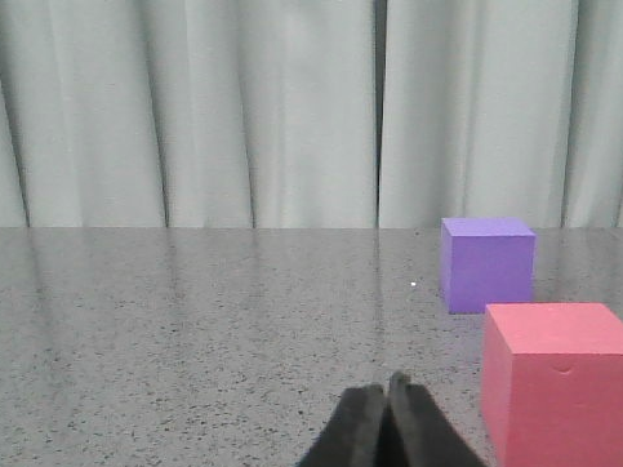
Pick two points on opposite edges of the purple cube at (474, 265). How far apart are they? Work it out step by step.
Actual span ≈ 6.9 cm
Edge pixels: (440, 265), (533, 265)
Span in the image = 533 - 440 = 93 px
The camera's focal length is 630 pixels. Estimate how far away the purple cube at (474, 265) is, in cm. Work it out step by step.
Depth = focal length * actual span / span in the image = 630 * 6.9 / 93 = 46.7 cm
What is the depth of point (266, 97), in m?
0.670
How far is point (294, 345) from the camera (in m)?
0.420
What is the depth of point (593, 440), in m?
0.283
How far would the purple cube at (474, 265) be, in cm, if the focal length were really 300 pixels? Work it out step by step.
Depth = focal length * actual span / span in the image = 300 * 6.9 / 93 = 22.3 cm
